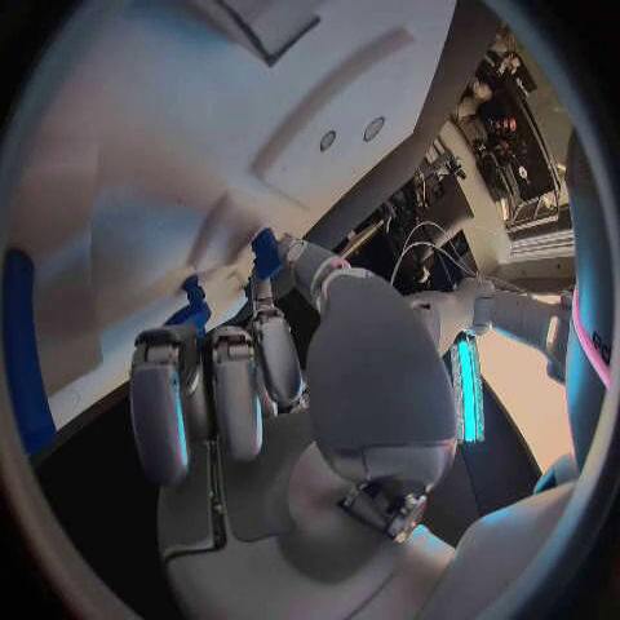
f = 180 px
Of the surface at x=222, y=295 and the surface at x=156, y=221, the one with the larger depth is the surface at x=222, y=295.
The surface at x=257, y=182 is at a depth of 89 millimeters.
The distance from the camera to the surface at x=178, y=244 is 80 millimeters.
Of the surface at x=269, y=226 and the surface at x=185, y=257, nearest the camera position is the surface at x=185, y=257.
